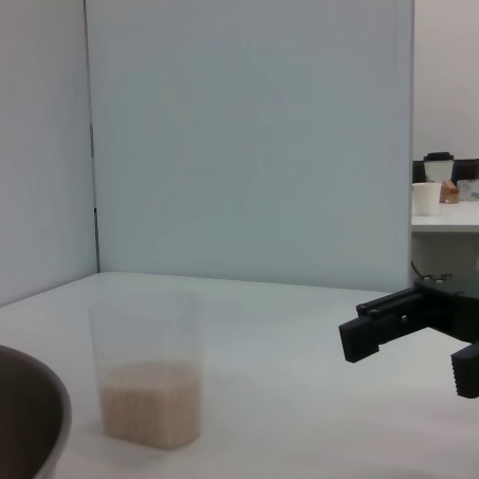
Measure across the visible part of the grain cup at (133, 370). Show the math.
True size ≈ 6.0 cm
Edges: (97, 373), (201, 367)
Apparent size = √((201 - 97)² + (373 - 367)²) = 104 px
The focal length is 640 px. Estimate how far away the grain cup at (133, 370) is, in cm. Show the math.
Distance = focal length · true size / apparent size = 640 · 6.0 / 104 = 36.9 cm
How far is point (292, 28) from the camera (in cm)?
73.7
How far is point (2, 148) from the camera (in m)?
0.715
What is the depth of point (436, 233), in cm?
165.3
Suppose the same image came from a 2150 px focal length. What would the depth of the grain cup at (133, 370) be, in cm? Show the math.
Distance = focal length · true size / apparent size = 2150 · 6.0 / 104 = 124.0 cm
